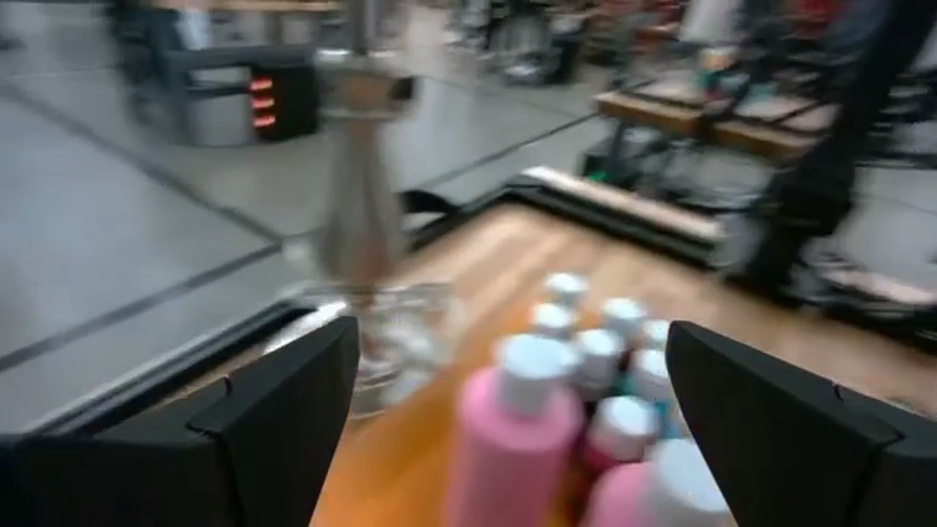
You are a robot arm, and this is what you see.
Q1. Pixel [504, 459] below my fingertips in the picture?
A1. yep

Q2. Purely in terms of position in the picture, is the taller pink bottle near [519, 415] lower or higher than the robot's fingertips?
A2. lower

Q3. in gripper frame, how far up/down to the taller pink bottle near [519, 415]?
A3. down by 6.5 cm

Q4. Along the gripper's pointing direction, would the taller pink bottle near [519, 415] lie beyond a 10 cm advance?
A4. nope

